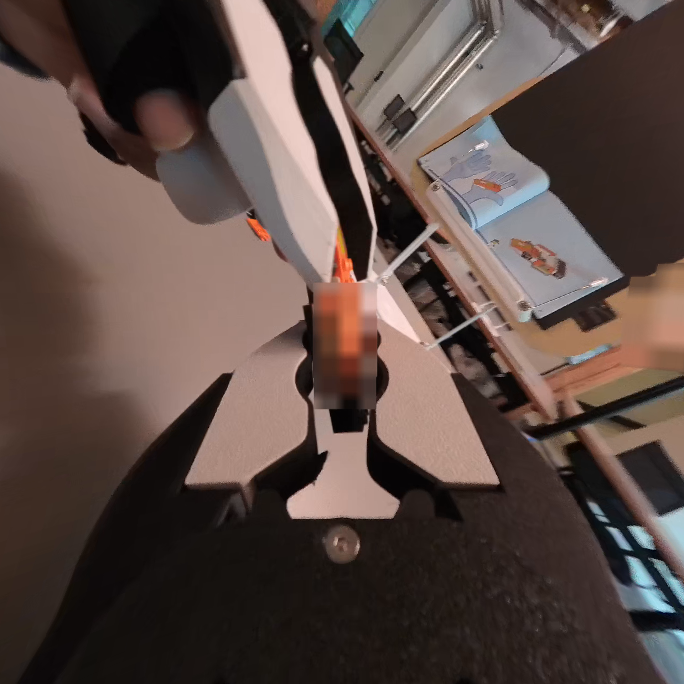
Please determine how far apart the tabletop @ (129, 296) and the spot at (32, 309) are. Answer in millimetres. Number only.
47
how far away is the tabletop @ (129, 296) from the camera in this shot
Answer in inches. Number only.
7.4
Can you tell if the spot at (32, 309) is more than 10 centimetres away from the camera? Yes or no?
yes
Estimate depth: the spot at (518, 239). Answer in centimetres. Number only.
35.4
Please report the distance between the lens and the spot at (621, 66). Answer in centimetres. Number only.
36.3
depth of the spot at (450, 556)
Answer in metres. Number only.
0.048
